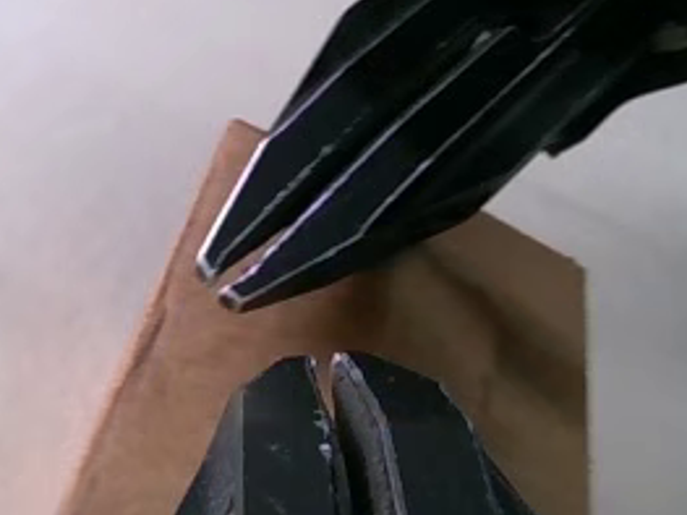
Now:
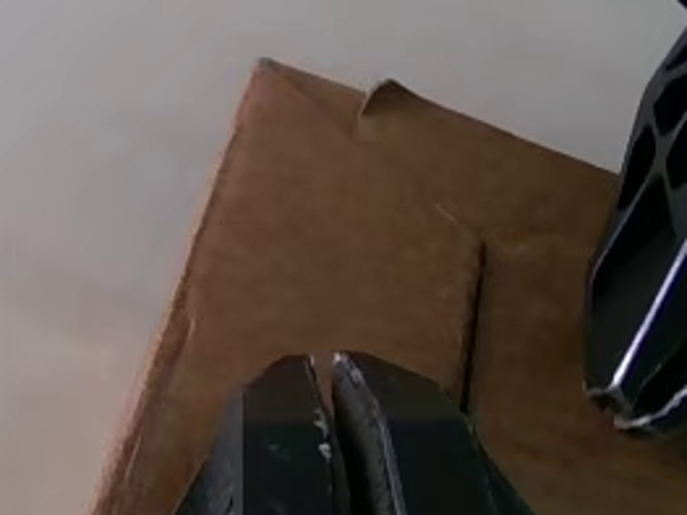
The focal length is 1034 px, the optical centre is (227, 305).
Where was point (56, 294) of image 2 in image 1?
[46, 306]
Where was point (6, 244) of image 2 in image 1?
[6, 261]
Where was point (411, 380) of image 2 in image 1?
on the gripper
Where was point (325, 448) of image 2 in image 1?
on the gripper
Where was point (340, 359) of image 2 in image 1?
on the gripper
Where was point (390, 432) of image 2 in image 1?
on the gripper
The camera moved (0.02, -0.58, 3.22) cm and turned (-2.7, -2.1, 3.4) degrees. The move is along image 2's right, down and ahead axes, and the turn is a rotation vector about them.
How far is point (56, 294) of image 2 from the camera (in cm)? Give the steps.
Same point in image 1: (46, 306)
Lens distortion: small
Corrected for the turn = (46, 306) rotated by (2.7, 2.1, -3.4) degrees = (84, 267)
Disparity in x = 84 − 56 = 28 px
Pixels from centre = 84 − 227 = -143 px
Depth = (focal length × move right − pixels from centre × move ahead) / disparity = (1034 × 0.02 − (-143) × 3.22) / 28 = (20.68 − (-460.46)) / 28 = 481.14 / 28 = 17.2 cm
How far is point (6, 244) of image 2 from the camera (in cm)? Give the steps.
Same point in image 1: (6, 261)
Lens distortion: small
Corrected for the turn = (6, 261) rotated by (2.7, 2.1, -3.4) degrees = (41, 225)
Disparity in x = 41 − 6 = 35 px
Pixels from centre = 41 − 227 = -186 px
Depth = (focal length × move right − pixels from centre × move ahead) / disparity = (1034 × 0.02 − (-186) × 3.22) / 35 = (20.68 − (-598.92)) / 35 = 619.6 / 35 = 17.7 cm
